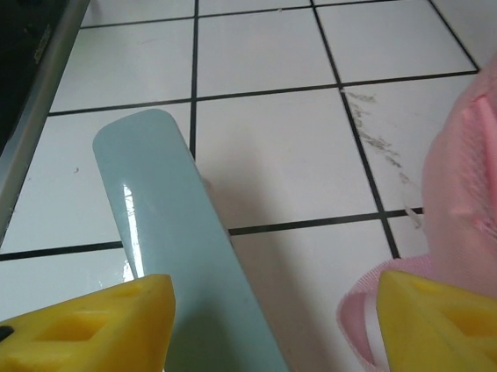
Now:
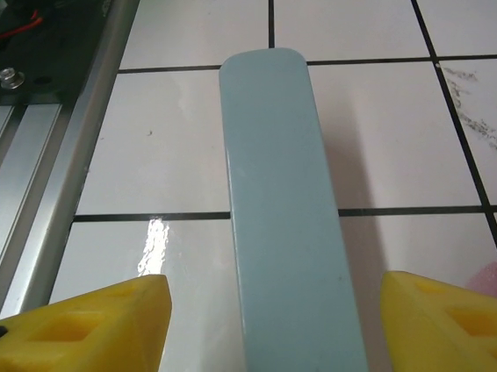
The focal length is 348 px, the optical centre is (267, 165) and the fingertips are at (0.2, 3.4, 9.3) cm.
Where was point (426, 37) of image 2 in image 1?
[333, 66]
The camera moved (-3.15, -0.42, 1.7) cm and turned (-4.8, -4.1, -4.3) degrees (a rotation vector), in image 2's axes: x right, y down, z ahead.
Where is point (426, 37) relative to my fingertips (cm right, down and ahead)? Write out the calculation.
Same point in image 1: (333, 66)
Lens distortion: small
With the camera's turn undone = (333, 66) rotated by (4.8, 4.1, 4.3) degrees = (370, 38)
Parallax in x = 370 - 426 = -56 px
Pixels from centre = 370 - 267 = 103 px
Depth = (focal length * move right - pixels from centre * move ahead) / parallax = (348 * (-3.15) - 103 * 1.7) / (-56) = (-1096.2 - 175.1) / (-56) = -1271.3 / (-56) = 22.7 cm
Right of the camera ~ 10.5 cm
Down from the camera ~ -8.4 cm
Offset = (right, down, depth) - fingertips = (10.5, -8.4, 22.7) - (0.2, 3.4, 9.3) = (10.3, -11.8, 13.4) cm
Is that point where the fingertips would close? no
